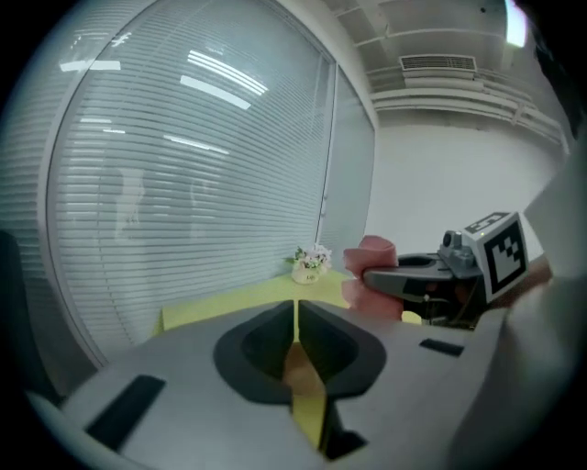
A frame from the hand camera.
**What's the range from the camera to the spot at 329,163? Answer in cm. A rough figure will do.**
74 centimeters

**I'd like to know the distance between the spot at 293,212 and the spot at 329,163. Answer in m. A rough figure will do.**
0.39 meters

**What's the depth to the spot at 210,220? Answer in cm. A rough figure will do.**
39 centimeters

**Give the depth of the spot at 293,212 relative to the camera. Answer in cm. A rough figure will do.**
64 centimeters

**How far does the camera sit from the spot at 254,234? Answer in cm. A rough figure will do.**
52 centimeters

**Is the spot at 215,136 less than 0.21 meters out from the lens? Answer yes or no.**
no

